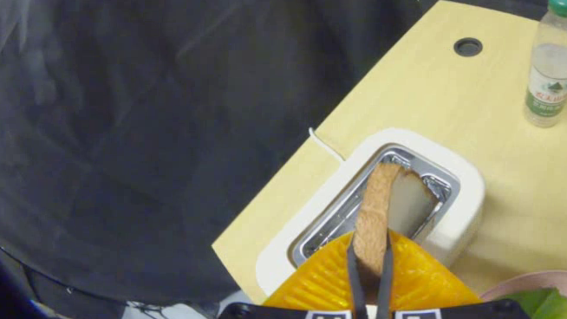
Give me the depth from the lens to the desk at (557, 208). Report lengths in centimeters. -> 22.2 cm
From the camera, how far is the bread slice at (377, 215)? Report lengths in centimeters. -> 13.1 cm
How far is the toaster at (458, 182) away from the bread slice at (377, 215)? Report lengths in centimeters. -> 9.5 cm
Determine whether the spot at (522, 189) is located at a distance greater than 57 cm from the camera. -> no
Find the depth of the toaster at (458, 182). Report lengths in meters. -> 0.179 m
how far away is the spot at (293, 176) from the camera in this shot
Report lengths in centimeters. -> 48.9 cm
